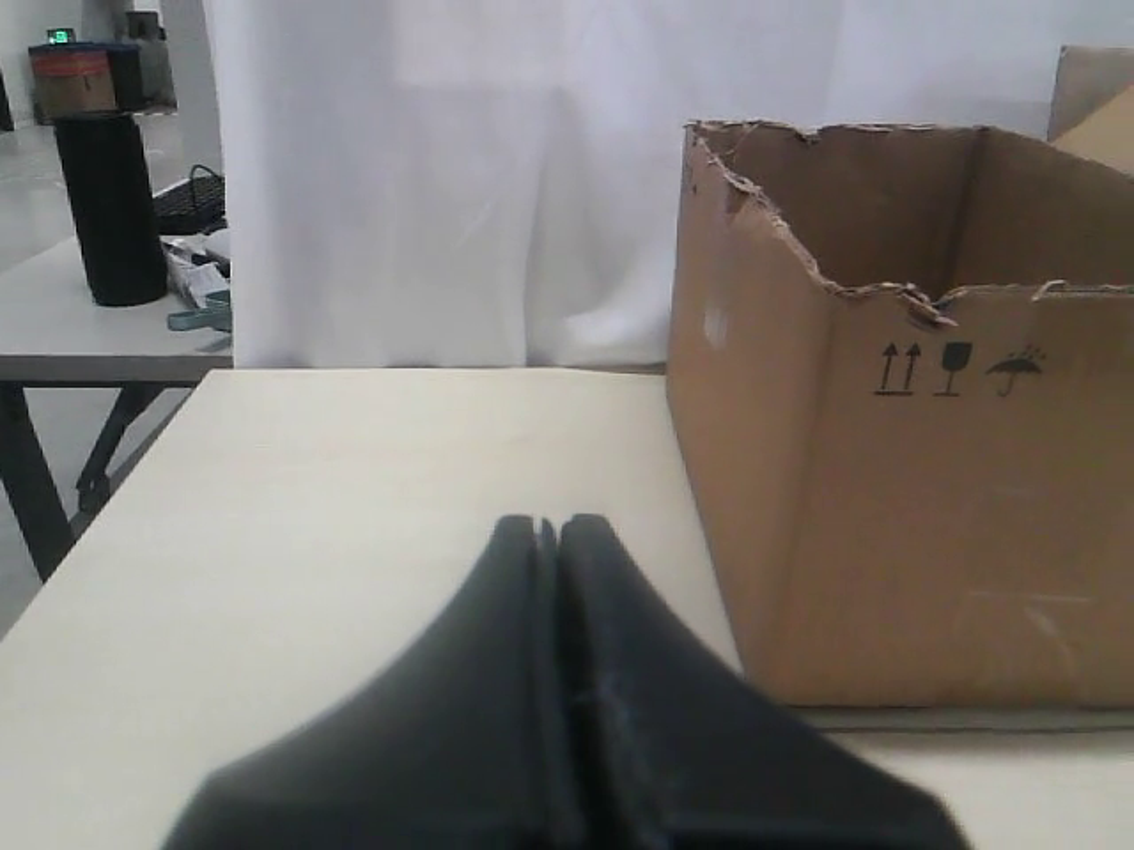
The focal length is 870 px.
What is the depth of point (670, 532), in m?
0.493
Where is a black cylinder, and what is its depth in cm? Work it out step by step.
Position in the image: (100, 142)
Endpoints: (94, 114), (131, 305)
Size in the image = √((131 - 94)² + (305 - 114)²) = 195 px
Physical size ≈ 20.0 cm
Depth = focal length × physical size / size in the image = 870 × 20.0 / 195 = 89.2 cm
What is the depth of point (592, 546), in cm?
10.7
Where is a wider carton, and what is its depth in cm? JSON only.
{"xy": [904, 337], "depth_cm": 28.3}
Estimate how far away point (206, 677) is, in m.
0.402
